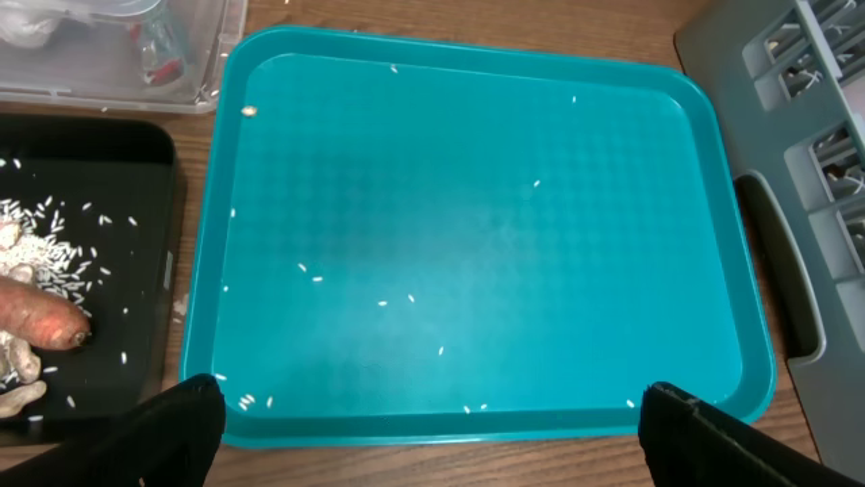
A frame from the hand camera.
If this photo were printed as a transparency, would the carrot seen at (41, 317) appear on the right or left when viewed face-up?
Left
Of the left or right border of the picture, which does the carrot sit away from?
Right
